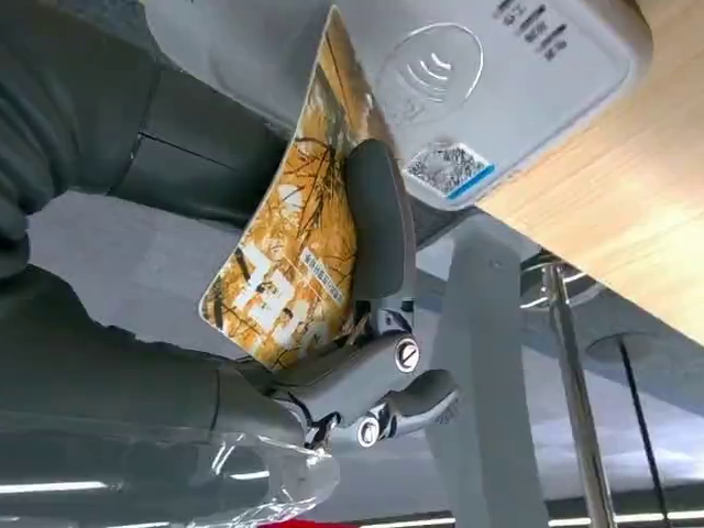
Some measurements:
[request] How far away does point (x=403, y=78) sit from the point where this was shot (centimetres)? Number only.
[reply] 13.3
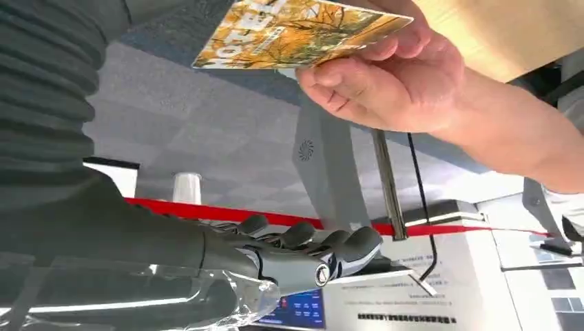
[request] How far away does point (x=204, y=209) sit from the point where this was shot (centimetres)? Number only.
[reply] 84.3
